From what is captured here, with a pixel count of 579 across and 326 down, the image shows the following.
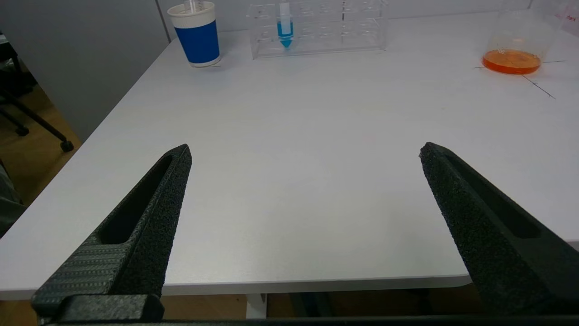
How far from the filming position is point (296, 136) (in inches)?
13.69

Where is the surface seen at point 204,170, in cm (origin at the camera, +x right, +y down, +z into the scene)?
(-9.0, 1.0, 31.7)

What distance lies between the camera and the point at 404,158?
30.4cm

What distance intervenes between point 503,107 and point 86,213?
1.594 feet

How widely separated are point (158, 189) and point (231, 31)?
66.0 cm

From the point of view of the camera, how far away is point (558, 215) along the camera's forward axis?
0.239m

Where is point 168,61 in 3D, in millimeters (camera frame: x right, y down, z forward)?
(-229, -192, 561)

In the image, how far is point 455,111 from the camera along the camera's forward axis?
1.179 ft

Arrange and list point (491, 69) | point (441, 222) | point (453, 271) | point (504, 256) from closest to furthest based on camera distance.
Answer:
point (504, 256)
point (453, 271)
point (441, 222)
point (491, 69)

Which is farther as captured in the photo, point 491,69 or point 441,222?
point 491,69

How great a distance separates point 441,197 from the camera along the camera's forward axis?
10.6 cm

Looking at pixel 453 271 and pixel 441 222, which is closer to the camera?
pixel 453 271

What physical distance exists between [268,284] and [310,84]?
0.308 metres

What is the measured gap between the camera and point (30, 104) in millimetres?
2063

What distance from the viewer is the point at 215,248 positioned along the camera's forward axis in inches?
9.57

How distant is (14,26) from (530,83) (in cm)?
109.3

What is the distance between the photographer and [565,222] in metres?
0.233

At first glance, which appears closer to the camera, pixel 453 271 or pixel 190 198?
pixel 453 271

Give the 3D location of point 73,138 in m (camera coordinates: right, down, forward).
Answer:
(-1.281, -0.132, 1.737)

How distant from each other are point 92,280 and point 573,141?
1.377ft

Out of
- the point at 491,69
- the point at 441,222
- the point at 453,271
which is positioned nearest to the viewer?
the point at 453,271

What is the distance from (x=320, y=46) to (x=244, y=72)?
15.5 cm

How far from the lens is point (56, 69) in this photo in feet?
2.641
